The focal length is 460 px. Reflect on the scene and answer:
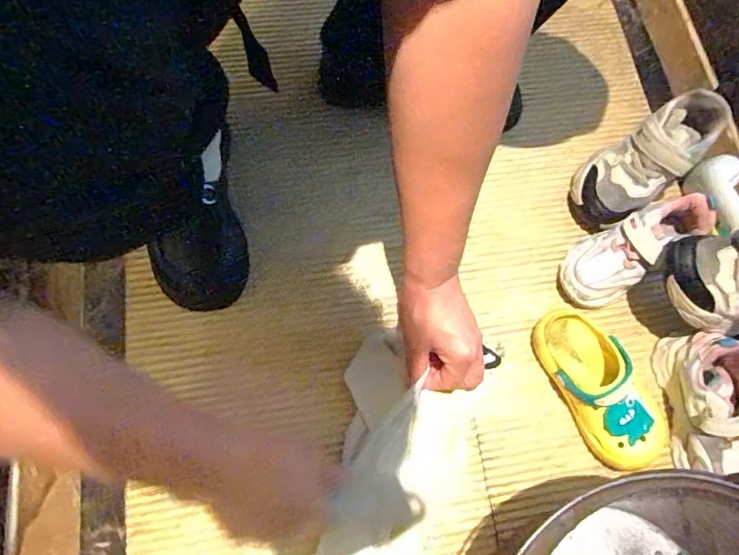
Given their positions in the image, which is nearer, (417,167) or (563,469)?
(417,167)

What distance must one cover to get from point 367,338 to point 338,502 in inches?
6.57

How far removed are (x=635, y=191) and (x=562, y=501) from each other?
0.352 meters

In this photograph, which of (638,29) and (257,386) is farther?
(638,29)

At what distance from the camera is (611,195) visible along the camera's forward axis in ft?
1.817

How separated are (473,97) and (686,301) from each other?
0.312 m

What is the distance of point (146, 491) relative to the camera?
45.6cm

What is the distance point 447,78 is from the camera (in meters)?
0.277

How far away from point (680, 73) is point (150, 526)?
936 millimetres

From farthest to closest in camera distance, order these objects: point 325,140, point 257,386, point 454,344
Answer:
point 325,140 → point 257,386 → point 454,344

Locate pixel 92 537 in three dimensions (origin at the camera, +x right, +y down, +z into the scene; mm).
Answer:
(-269, 255, 463)

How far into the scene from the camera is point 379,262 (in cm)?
54.0

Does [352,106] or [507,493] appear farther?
[352,106]

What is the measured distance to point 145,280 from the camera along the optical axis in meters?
0.542

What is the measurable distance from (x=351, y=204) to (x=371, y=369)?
0.194 meters

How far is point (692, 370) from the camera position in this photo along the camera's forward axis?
426 mm

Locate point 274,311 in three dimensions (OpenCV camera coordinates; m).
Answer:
(-0.105, 0.039, 0.526)

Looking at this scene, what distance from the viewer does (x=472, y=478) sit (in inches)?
18.00

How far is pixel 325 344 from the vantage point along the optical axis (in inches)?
20.04

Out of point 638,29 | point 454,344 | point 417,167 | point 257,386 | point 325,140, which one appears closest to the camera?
point 417,167

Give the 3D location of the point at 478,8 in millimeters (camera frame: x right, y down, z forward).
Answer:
(59, -142, 251)

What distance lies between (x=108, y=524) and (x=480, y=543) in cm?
36.7

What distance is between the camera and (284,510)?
0.449 metres
